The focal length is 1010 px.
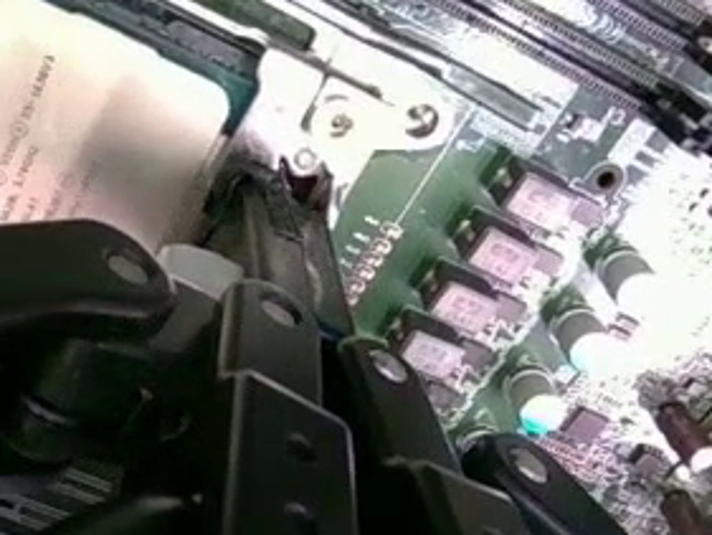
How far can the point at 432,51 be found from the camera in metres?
0.151

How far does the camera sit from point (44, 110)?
0.139 meters

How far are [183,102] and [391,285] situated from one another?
5.0cm

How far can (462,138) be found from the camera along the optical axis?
16.0 cm

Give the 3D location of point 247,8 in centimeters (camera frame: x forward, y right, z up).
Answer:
(14.4, -1.6, 3.7)

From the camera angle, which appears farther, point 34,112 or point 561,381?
point 561,381

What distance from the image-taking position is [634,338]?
18.3cm

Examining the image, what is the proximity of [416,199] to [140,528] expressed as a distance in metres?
0.091

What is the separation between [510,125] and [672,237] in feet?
0.116

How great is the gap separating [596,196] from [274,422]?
90 millimetres

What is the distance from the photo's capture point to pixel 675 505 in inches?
7.87

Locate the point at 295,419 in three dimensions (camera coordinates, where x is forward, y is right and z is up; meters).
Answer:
(0.098, -0.006, -0.015)

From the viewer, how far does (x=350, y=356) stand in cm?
12.8

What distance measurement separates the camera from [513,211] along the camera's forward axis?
160 millimetres

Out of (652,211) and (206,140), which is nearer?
(206,140)

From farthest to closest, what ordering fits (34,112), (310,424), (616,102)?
(616,102) > (34,112) > (310,424)

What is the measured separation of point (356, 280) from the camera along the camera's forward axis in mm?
169

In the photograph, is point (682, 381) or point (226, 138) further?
point (682, 381)

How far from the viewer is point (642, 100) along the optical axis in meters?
0.157

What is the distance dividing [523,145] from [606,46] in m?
0.019

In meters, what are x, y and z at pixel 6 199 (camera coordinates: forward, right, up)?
(0.145, -0.052, 0.010)

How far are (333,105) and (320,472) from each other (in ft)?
0.224

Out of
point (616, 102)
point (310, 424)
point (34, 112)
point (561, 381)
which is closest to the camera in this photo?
point (310, 424)
